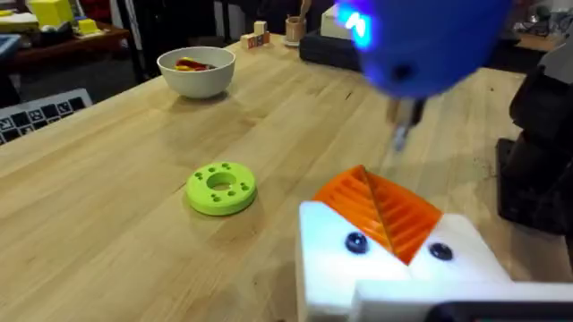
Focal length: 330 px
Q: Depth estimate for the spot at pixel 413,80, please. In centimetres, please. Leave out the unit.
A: 8.7
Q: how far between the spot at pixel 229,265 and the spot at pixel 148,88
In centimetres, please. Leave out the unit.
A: 50.9
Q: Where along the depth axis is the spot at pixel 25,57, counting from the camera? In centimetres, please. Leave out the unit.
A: 118.3
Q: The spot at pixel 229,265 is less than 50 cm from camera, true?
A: Yep.
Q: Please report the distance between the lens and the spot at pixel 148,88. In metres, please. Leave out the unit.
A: 0.703
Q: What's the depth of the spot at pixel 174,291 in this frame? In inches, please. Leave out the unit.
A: 12.4
